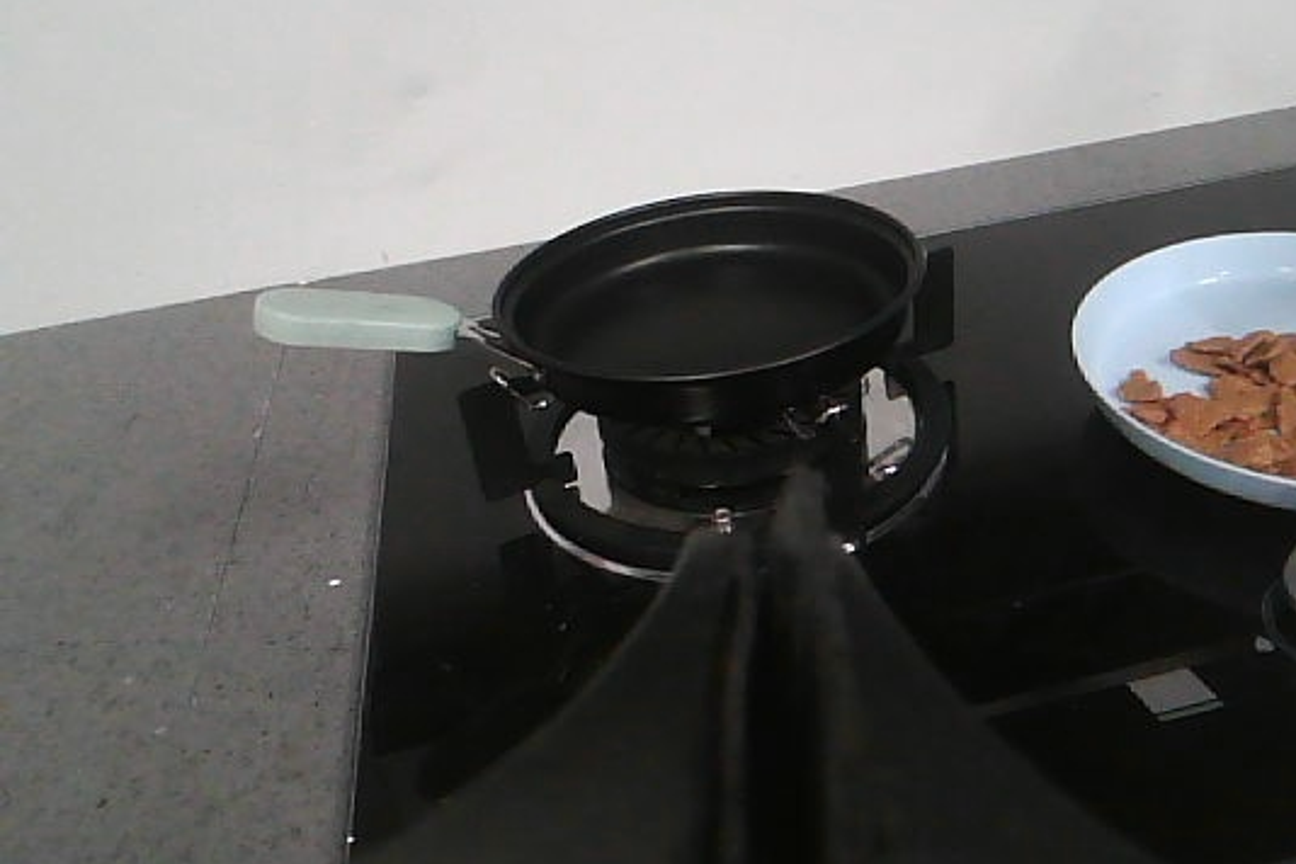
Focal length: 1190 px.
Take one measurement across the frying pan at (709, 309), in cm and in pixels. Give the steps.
Real size ≈ 21.5 cm
Edge pixels: (256, 309), (908, 309)
Size in pixels = 908 − 256 = 652 px
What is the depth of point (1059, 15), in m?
0.737
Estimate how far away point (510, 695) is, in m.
0.392
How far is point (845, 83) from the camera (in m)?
0.726
